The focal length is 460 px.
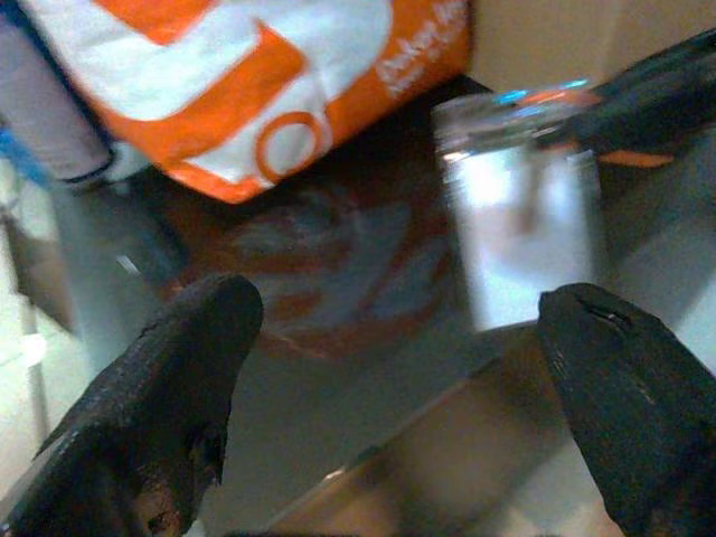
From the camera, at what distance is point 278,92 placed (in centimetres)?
33.3

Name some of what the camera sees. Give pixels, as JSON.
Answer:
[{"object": "card holder", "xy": [520, 214]}]

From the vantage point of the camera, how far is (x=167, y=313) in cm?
7.9

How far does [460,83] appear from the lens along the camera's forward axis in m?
0.421

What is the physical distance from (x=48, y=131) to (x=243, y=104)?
232mm

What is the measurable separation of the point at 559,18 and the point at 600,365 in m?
0.332

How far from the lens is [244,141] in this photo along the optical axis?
34.9 cm

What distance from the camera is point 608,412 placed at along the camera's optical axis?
0.243 feet

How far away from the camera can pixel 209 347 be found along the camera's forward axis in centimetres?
7.7

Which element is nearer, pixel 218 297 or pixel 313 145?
pixel 218 297

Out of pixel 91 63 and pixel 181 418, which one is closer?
pixel 181 418

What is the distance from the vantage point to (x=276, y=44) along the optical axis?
0.312m

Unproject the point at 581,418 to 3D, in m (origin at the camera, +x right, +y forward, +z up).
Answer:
(0.039, 0.082, -0.027)

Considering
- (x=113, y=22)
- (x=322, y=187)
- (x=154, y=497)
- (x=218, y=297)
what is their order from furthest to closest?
1. (x=322, y=187)
2. (x=113, y=22)
3. (x=218, y=297)
4. (x=154, y=497)

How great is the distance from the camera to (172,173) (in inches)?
14.91

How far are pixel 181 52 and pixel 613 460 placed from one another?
32.3cm

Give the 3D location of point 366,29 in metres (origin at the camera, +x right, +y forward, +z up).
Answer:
(0.003, 0.338, 0.178)

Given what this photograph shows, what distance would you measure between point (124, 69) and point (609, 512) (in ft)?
1.164
